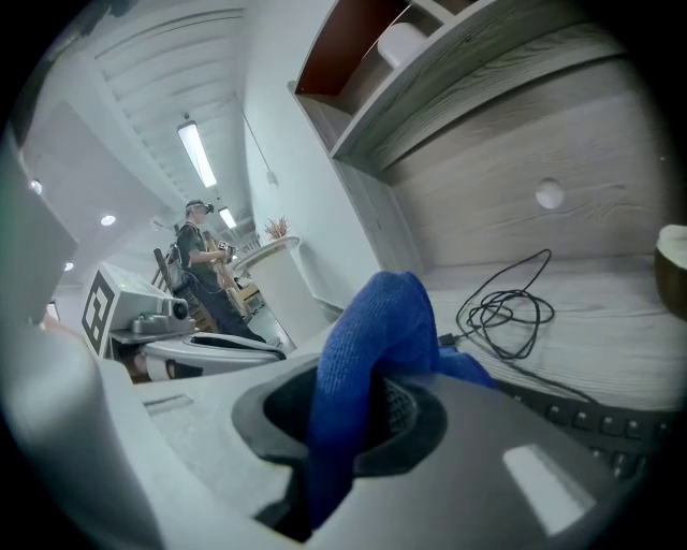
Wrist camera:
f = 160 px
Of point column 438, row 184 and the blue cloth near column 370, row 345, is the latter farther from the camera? no
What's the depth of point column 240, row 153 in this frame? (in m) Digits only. 1.832
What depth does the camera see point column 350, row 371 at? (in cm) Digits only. 7.1
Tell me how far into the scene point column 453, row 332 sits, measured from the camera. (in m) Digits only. 0.181
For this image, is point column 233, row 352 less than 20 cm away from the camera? yes
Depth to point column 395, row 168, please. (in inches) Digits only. 13.1
